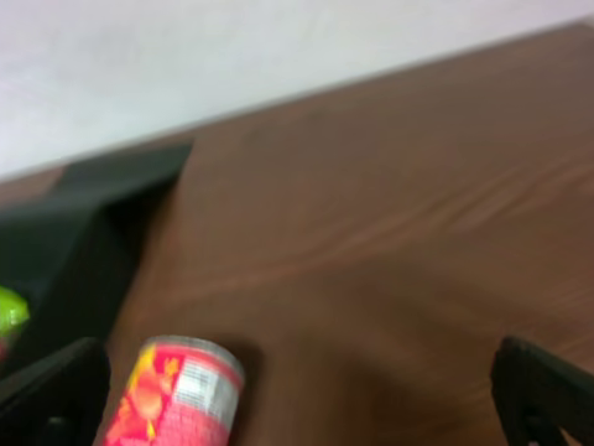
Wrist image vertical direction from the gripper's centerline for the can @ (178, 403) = down
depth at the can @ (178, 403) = 9 inches
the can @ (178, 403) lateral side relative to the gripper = left
